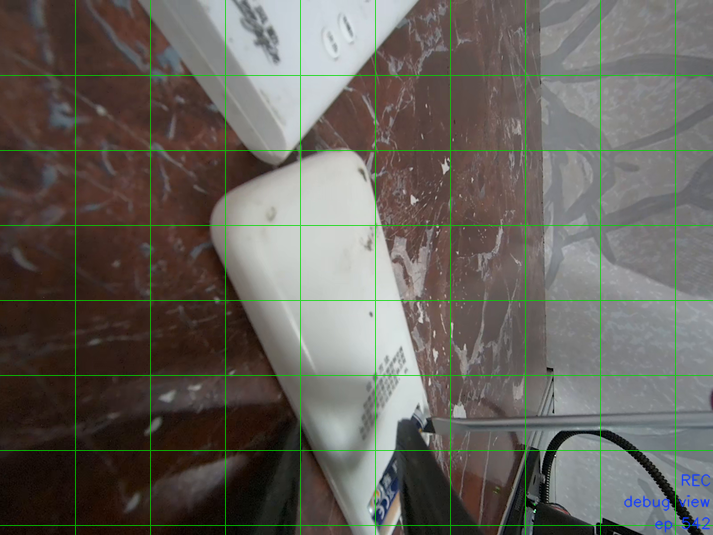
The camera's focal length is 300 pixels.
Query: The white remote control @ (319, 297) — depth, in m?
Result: approx. 0.086 metres
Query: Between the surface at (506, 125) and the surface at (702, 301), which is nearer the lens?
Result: the surface at (506, 125)
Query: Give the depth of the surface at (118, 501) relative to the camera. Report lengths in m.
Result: approx. 0.062 metres
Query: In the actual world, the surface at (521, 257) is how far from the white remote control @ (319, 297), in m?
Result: approx. 0.357 metres
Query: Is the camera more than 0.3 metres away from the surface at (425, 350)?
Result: no
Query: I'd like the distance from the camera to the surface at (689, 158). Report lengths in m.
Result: approx. 0.445 metres
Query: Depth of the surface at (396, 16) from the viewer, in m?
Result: approx. 0.121 metres
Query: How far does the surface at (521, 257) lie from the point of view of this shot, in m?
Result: approx. 0.373 metres
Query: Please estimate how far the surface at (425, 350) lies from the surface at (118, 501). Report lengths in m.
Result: approx. 0.143 metres
